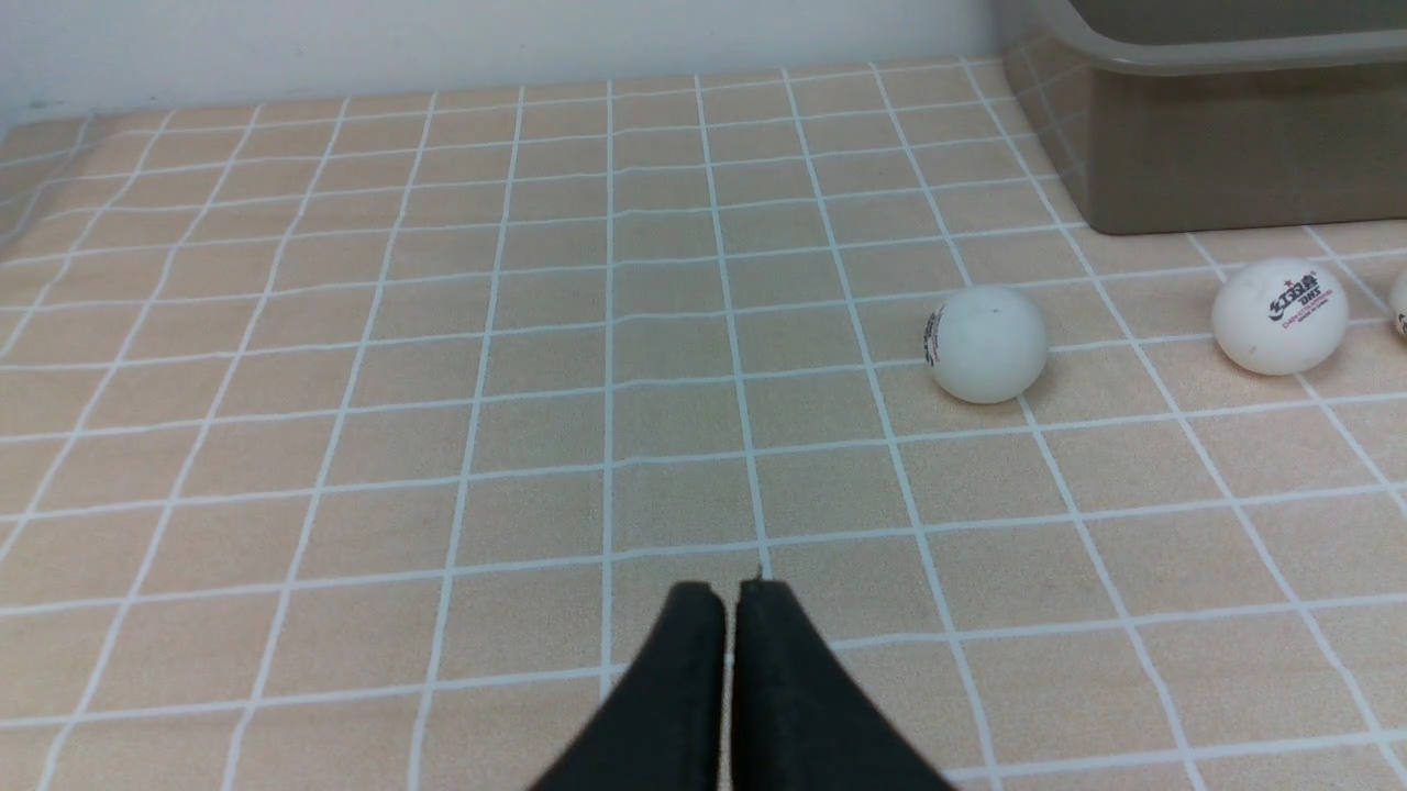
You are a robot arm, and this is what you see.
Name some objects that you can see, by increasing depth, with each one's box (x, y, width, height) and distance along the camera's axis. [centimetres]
white ping pong ball: [923, 286, 127, 118], 32.0 cm
white ping pong ball: [1212, 258, 137, 118], 32.1 cm
gray plastic bin: [997, 0, 410, 234], 36.1 cm

